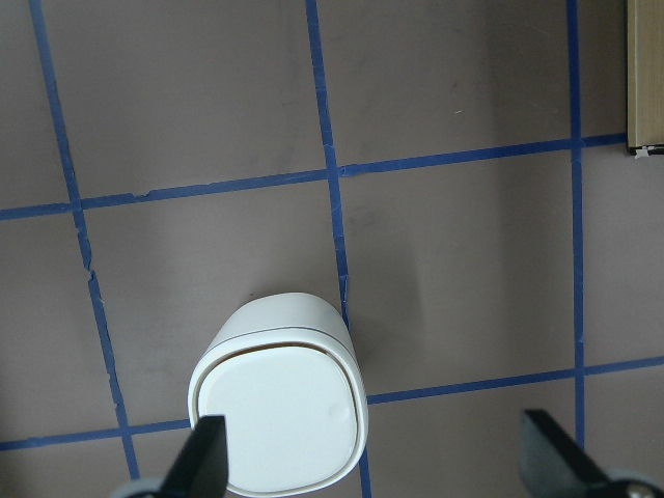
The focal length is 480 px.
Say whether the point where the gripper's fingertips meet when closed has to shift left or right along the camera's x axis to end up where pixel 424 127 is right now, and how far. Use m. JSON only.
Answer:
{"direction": "right", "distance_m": 0.071}

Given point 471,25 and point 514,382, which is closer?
point 471,25

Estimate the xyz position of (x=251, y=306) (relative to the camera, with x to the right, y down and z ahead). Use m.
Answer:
(-0.081, 0.057, 0.448)

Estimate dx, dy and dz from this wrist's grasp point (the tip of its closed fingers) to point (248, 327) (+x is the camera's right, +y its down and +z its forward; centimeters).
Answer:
(-8.2, 0.4, 21.8)

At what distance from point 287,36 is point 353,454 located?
36.1 centimetres

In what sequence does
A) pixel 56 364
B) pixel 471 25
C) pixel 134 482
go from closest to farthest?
1. pixel 471 25
2. pixel 56 364
3. pixel 134 482

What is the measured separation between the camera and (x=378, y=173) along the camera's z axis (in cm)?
46.1

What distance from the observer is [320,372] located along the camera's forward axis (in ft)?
1.155

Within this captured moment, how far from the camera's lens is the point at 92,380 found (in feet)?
1.597

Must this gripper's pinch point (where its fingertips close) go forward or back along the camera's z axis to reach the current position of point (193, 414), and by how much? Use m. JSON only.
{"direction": "forward", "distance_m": 0.196}

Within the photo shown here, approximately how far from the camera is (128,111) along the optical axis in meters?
0.439

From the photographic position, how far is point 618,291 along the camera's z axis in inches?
19.53

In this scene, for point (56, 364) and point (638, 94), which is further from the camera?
point (56, 364)

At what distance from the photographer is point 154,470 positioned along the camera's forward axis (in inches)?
20.09

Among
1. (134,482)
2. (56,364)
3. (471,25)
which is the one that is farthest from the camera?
(134,482)

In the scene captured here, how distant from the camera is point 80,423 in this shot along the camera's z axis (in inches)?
19.48

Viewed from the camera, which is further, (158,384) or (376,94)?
(158,384)

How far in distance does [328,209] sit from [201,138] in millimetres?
135

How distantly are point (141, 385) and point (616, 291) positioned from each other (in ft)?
1.641

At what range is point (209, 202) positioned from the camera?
0.459 meters

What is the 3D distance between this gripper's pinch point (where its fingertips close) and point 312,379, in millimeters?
199

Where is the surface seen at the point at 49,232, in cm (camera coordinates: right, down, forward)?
(-27.4, -1.2, 45.3)

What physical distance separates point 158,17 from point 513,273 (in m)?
0.414

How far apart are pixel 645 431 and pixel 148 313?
1.805 ft

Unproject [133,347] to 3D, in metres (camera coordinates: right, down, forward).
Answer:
(-0.207, 0.102, 0.483)

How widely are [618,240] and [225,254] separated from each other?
396mm

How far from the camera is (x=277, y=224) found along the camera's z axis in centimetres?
46.6
